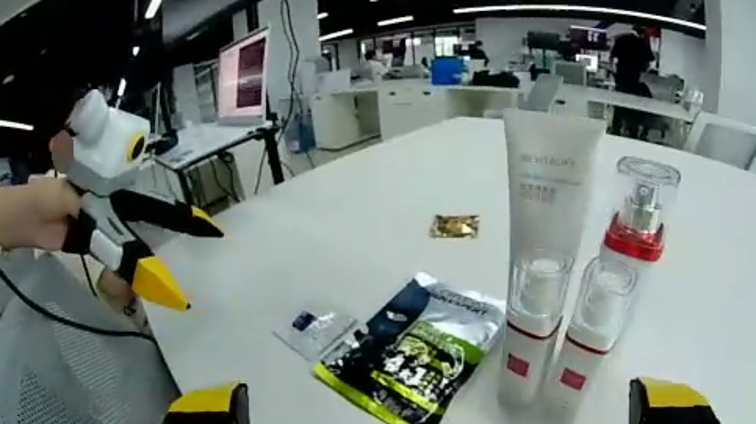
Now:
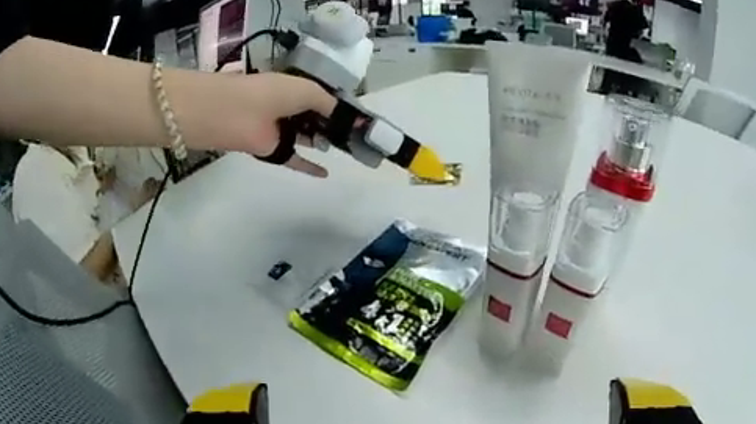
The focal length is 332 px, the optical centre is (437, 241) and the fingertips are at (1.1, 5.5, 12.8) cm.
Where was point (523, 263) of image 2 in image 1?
[540, 325]
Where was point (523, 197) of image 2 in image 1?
[541, 265]
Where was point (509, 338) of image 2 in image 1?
[527, 391]
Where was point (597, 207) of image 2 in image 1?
[609, 271]
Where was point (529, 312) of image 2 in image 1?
[546, 367]
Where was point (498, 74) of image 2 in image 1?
[516, 141]
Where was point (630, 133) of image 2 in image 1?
[640, 197]
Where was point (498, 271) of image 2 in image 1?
[517, 332]
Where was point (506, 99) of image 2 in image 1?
[523, 166]
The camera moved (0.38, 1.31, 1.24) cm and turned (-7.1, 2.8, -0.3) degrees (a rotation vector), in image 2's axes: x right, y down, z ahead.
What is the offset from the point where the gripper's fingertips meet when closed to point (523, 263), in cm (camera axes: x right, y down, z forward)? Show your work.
In image 1: (540, 325)
Lens distortion: too large to triangulate
Estimated depth ≈ 16.5 cm
Right of the camera = (x - centre x) × depth / focal length = (523 - 437) × 16.5 / 332 = 4.3 cm
Down from the camera = (y - centre y) × depth / focal length = (263 - 241) × 16.5 / 332 = 1.1 cm
From the fingertips = (right, down, depth) - fingertips = (4.3, 1.1, 16.5) - (1.1, 5.5, 12.8) = (3.2, -4.4, 3.7) cm
Between the fingers? no
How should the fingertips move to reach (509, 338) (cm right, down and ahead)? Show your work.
In image 1: (527, 391)
Lens distortion: too large to triangulate
Estimated depth ≈ 20.2 cm
Right of the camera ≈ 4.6 cm
Down from the camera ≈ 6.2 cm
From the fingertips = (right, down, depth) - fingertips = (4.6, 6.2, 20.2) - (1.1, 5.5, 12.8) = (3.5, 0.7, 7.4) cm
Between the fingers? no
